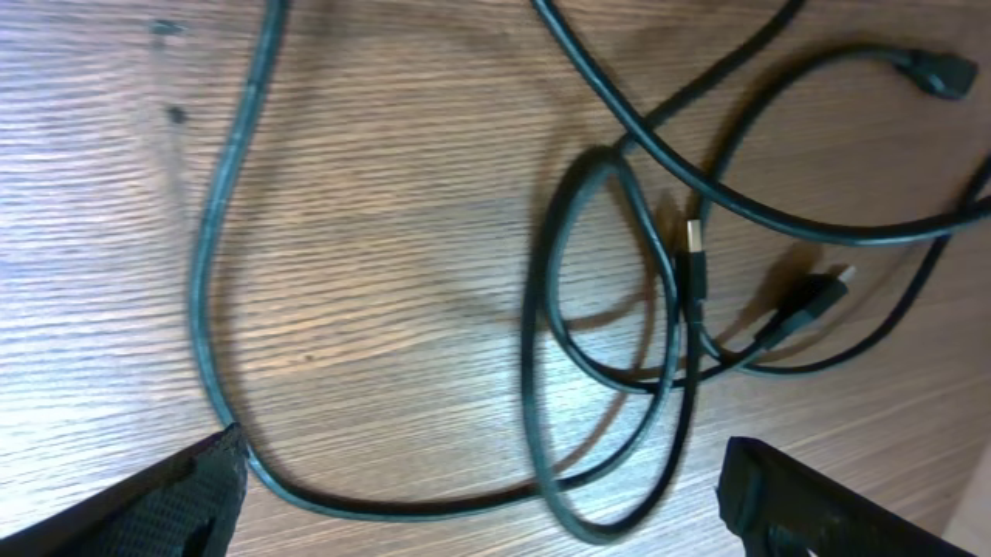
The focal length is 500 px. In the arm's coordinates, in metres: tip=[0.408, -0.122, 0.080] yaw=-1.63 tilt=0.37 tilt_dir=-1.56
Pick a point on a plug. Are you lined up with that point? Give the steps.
Plug: at (940, 71)
Where the gripper would land: (397, 285)
Offset right in the image ≈ 0.228 m
Offset up in the image ≈ 0.069 m
Image right, in the arm's axes = (cos(yaw), sin(yaw)) = (cos(-1.63), sin(-1.63)) = (-0.059, -0.998)
Image up, in the arm's axes = (-sin(yaw), cos(yaw)) = (0.998, -0.059)
Move = offset right × image right + offset up × image up = 0.228 × (-0.059, -0.998) + 0.069 × (0.998, -0.059) = (0.055, -0.232) m
Target = tip + move = (0.408, -0.122) + (0.055, -0.232) = (0.463, -0.354) m
Length of the move = √(0.055² + (-0.232)²) = 0.238 m
Lined up (within 0.02 m)? 0.238 ≥ 0.02, so no
